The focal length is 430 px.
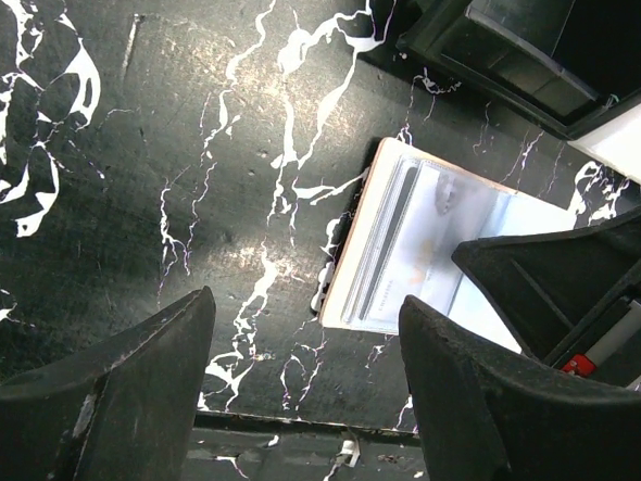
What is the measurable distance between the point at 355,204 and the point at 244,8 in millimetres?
104

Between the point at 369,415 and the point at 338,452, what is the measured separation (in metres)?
0.03

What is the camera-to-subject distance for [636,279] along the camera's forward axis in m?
0.15

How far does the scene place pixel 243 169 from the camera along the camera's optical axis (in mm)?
197

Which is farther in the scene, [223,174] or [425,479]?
[425,479]

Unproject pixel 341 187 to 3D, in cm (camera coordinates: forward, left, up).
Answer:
(21.9, -1.1, 2.7)

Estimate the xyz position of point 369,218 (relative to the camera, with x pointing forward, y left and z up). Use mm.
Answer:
(223, -26, 11)

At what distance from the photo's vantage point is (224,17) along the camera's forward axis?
177mm

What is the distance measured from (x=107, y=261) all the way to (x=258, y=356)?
91 mm

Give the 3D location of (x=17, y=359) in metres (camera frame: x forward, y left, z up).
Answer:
(0.180, 0.133, -0.052)

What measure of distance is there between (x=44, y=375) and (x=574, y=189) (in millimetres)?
310

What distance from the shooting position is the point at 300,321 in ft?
0.76

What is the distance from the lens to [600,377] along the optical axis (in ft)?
0.52

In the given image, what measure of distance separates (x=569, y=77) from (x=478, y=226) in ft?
0.28

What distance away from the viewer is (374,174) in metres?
0.22

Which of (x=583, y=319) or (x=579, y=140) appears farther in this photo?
(x=579, y=140)

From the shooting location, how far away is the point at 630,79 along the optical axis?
0.20 metres

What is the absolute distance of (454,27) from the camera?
17.1 centimetres

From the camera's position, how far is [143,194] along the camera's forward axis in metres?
0.18

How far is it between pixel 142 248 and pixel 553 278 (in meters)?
0.18

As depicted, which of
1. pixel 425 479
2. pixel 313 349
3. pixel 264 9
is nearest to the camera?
pixel 264 9

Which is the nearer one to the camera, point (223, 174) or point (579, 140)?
point (223, 174)

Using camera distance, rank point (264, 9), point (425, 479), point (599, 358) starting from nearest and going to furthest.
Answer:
1. point (599, 358)
2. point (264, 9)
3. point (425, 479)
